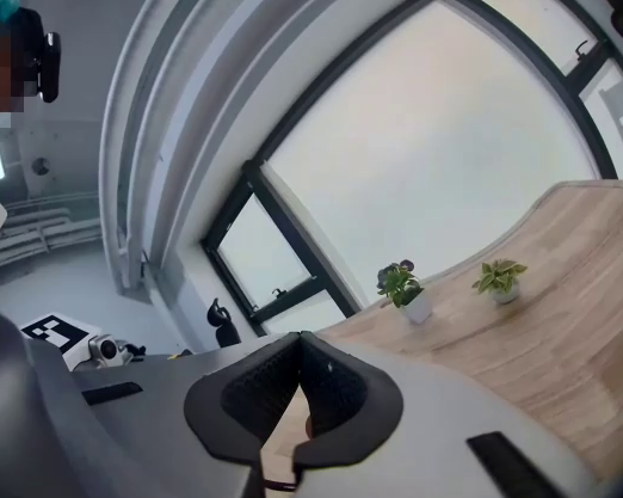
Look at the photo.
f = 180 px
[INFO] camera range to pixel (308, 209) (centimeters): 106.8
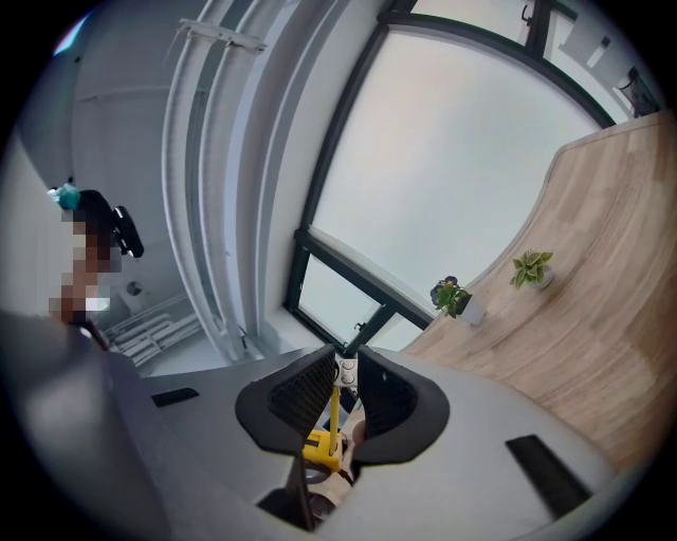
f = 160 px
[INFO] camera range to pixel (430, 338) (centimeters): 56.5
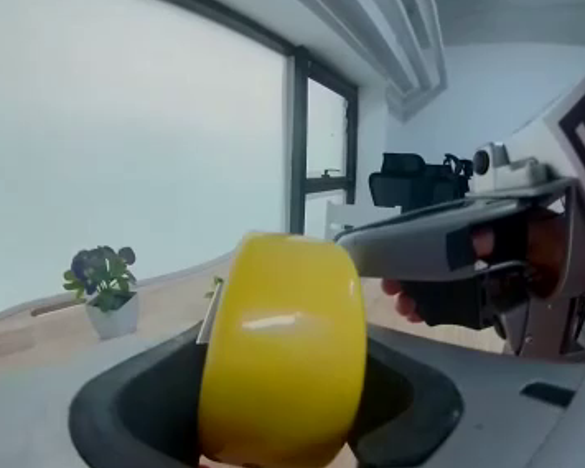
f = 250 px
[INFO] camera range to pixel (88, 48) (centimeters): 51.7
